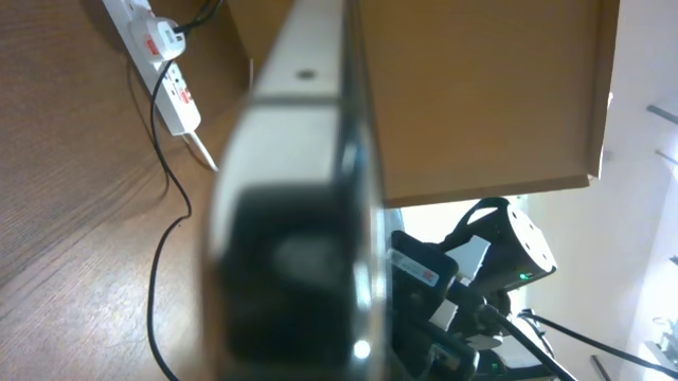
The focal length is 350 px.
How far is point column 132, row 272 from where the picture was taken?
~386 mm

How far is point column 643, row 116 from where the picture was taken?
~2481 mm

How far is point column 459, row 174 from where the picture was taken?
~924 mm

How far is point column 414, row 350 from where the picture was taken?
~212 mm

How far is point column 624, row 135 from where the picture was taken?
~2549 mm

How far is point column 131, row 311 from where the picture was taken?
~375 mm

